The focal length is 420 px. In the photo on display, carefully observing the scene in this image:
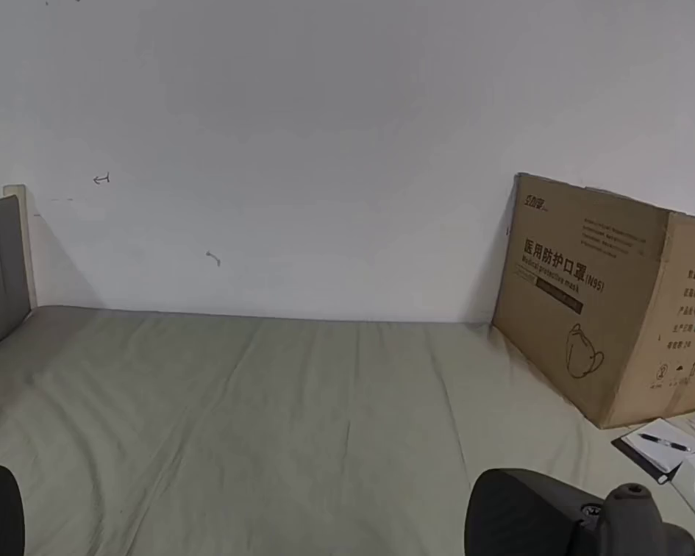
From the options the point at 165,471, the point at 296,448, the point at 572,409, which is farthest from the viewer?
the point at 572,409

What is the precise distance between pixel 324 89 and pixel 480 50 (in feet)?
1.64

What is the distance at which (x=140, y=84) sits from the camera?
0.96 meters

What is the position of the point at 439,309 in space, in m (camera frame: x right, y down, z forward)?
(0.302, 0.103, 1.358)

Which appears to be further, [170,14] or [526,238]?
[526,238]

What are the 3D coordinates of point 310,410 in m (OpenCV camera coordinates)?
(-0.067, 0.264, 0.810)

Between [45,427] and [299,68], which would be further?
[299,68]

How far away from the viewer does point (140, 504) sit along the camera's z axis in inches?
19.48

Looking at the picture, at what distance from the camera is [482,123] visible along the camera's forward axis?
1192mm

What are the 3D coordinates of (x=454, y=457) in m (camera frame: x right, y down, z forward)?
(0.210, 0.325, 0.725)

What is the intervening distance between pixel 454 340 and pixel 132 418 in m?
0.90

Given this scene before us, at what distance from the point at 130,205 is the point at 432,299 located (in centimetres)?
97.0

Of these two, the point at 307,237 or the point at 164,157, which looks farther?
the point at 307,237

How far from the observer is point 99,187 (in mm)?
1025

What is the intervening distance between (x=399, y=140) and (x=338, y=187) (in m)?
0.23

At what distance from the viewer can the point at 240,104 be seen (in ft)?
3.42

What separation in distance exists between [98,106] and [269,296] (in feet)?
2.48

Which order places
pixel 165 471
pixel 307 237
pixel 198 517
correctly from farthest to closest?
pixel 307 237 → pixel 165 471 → pixel 198 517

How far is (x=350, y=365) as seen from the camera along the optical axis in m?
1.00

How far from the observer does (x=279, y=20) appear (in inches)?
38.90

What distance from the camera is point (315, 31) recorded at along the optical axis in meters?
1.02

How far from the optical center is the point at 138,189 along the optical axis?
1054mm

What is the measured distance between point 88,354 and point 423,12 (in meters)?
1.29
